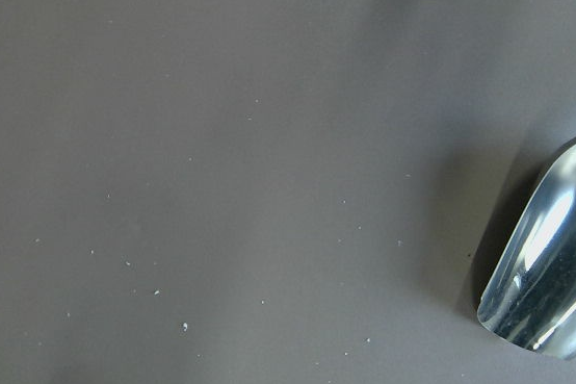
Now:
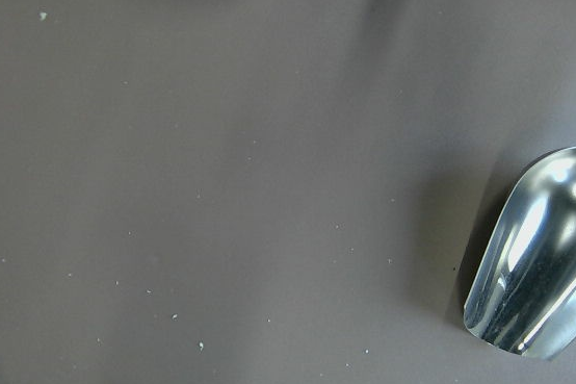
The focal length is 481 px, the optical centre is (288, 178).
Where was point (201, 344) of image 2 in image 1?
[185, 325]
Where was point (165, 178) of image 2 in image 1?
[153, 136]
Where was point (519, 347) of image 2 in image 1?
[534, 344]
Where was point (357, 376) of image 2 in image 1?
[356, 366]
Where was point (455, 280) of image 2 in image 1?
[470, 267]
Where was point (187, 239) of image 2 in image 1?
[175, 207]
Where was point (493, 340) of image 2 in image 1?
[506, 335]
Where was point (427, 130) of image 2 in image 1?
[452, 100]
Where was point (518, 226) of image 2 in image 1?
[546, 212]
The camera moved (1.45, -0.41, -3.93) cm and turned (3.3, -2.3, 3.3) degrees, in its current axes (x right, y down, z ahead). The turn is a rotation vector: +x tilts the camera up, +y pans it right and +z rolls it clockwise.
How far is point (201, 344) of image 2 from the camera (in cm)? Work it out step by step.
Match in image 1: (185, 325)
Lens distortion: small
Corrected for the turn = (185, 325) rotated by (-3.3, 2.3, -3.3) degrees = (213, 360)
Shift in y = 360 - 344 = 16 px
Pixels from centre = 360 - 178 = 182 px
Depth = (focal length * move down - pixels from centre * move ahead) / shift = (481 * (-0.41) - 182 * (-3.93)) / 16 = (-197.21 - (-715.26)) / 16 = 518.05 / 16 = 32.4 cm
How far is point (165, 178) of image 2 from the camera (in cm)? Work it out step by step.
Match in image 1: (153, 136)
Lens distortion: small
Corrected for the turn = (153, 136) rotated by (-3.3, 2.3, -3.3) degrees = (173, 171)
Shift in x = 173 - 165 = 8 px, too small to triangulate
Depth: about 33.7 cm
